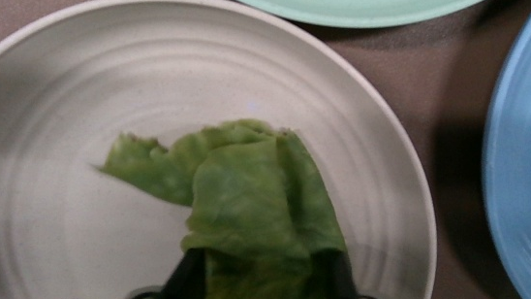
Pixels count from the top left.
tool tip to the lettuce seen at x=248, y=232: 1.6 inches
pre-approach end effector alignment for the beige plate seen at x=54, y=153: left by 3.4 inches, up by 2.2 inches
